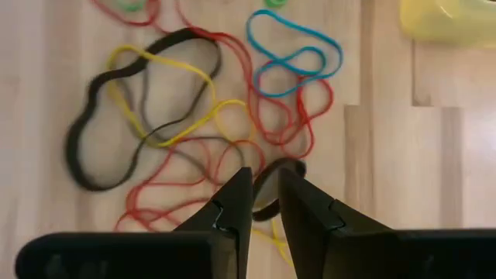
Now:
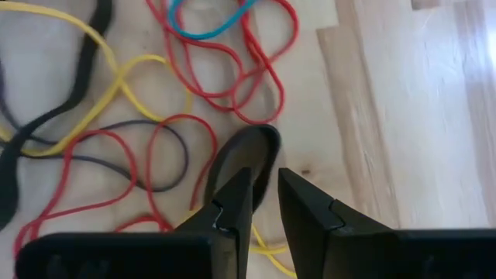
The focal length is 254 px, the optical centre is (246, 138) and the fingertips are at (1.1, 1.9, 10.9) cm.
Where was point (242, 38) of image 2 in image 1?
[295, 101]
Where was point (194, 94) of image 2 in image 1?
[257, 129]
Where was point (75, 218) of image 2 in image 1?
[164, 190]
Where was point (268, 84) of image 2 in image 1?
[305, 133]
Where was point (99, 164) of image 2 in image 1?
[188, 159]
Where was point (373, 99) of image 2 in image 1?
[372, 159]
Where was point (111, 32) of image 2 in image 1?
[216, 80]
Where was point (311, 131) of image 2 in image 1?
[327, 171]
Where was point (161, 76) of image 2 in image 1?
[240, 114]
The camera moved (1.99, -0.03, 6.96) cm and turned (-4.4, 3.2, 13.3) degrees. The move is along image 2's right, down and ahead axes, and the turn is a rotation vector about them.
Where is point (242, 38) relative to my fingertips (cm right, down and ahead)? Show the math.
In image 1: (295, 101)
Lens distortion: small
Corrected for the turn = (295, 101) rotated by (4.4, -3.2, -13.3) degrees = (269, 73)
Parallax in y = 73 - 38 = 35 px
Pixels from centre = 73 - 138 = -65 px
Depth = (focal length * move down - pixels from centre * move ahead) / parallax = (254 * (-0.03) - (-65) * 6.96) / 35 = (-7.62 - (-452.4)) / 35 = 444.78 / 35 = 12.7 cm
Right of the camera = (x - centre x) * depth / focal length = (242 - 246) * 12.7 / 254 = -0.2 cm
Down from the camera = (y - centre y) * depth / focal length = (38 - 138) * 12.7 / 254 = -5.0 cm
Offset = (right, down, depth) - fingertips = (-0.2, -5.0, 12.7) - (1.1, 1.9, 10.9) = (-1.3, -6.9, 1.8) cm
Between the fingers? no
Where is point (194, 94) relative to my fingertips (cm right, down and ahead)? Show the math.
In image 1: (257, 129)
Lens distortion: small
Corrected for the turn = (257, 129) rotated by (4.4, -3.2, -13.3) degrees = (238, 109)
Parallax in x = 238 - 194 = 44 px
Pixels from centre = 238 - 246 = -8 px
Depth = (focal length * move right - pixels from centre * move ahead) / parallax = (254 * 1.99 - (-8) * 6.96) / 44 = (505.46 - (-55.68)) / 44 = 561.14 / 44 = 12.8 cm
Right of the camera = (x - centre x) * depth / focal length = (194 - 246) * 12.8 / 254 = -2.6 cm
Down from the camera = (y - centre y) * depth / focal length = (94 - 138) * 12.8 / 254 = -2.2 cm
Offset = (right, down, depth) - fingertips = (-2.6, -2.2, 12.8) - (1.1, 1.9, 10.9) = (-3.7, -4.1, 1.9) cm
Between the fingers? no
